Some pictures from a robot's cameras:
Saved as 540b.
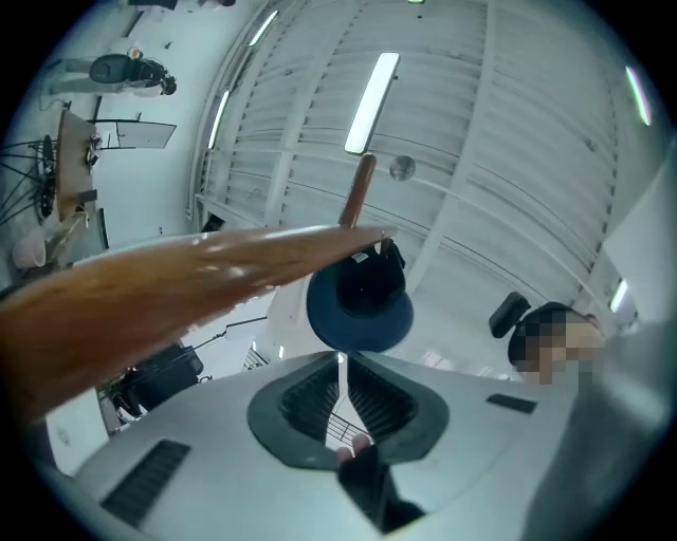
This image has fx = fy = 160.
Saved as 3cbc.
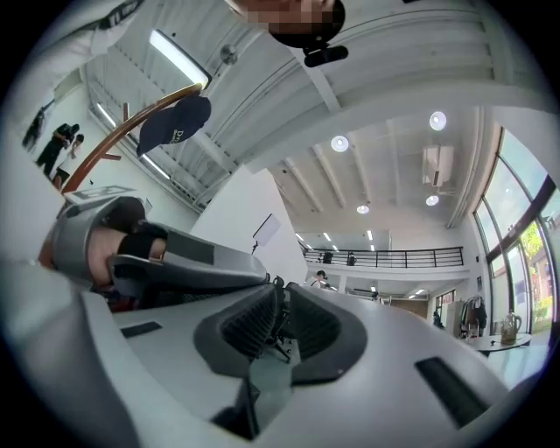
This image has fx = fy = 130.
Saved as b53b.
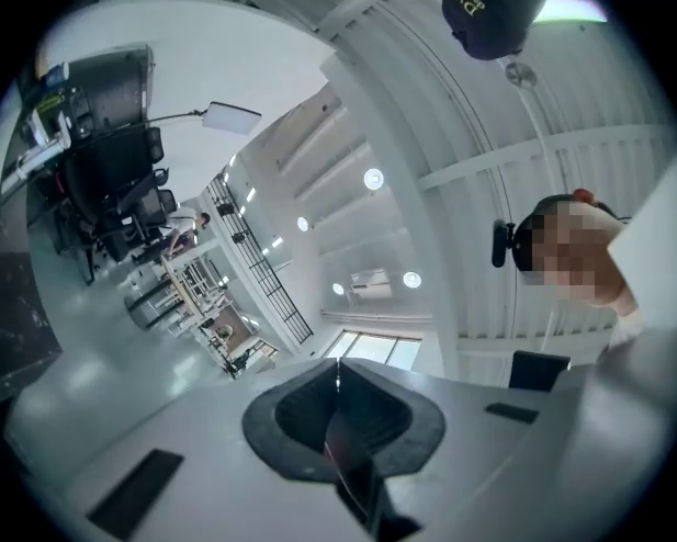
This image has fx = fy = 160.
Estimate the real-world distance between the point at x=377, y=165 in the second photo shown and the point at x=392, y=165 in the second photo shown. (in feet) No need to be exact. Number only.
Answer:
2
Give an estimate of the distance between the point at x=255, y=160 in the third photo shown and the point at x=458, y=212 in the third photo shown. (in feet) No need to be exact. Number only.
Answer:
25
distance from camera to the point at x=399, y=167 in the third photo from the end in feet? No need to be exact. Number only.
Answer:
3
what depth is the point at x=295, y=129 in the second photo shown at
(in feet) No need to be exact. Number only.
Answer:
4
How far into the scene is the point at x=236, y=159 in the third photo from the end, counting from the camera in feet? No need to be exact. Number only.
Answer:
7
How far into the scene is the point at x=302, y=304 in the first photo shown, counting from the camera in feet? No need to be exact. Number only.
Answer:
22
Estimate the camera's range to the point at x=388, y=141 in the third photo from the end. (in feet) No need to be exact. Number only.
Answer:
4
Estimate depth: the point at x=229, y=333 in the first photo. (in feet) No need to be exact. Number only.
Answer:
4
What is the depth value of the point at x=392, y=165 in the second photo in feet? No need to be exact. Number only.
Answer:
13
